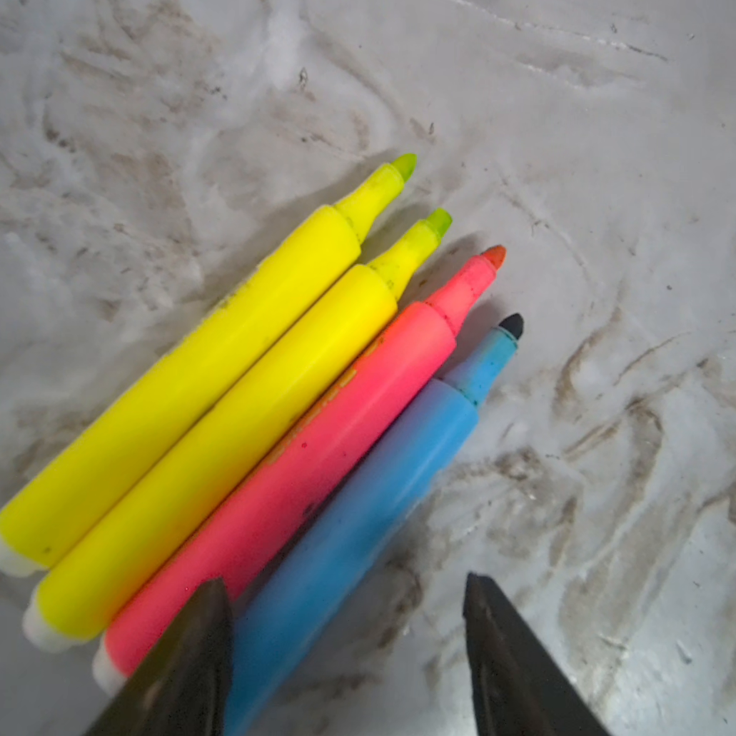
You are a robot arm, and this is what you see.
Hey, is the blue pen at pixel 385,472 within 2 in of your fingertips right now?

yes

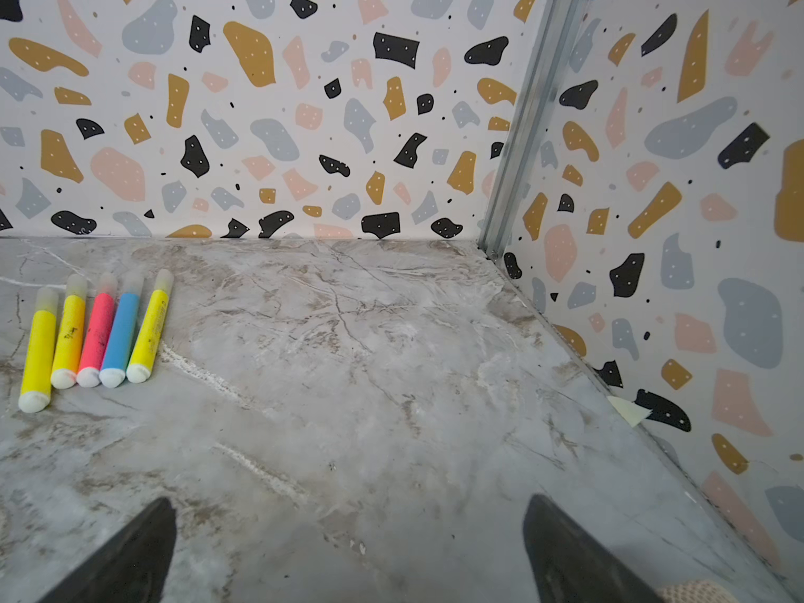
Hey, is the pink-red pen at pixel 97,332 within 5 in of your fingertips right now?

no

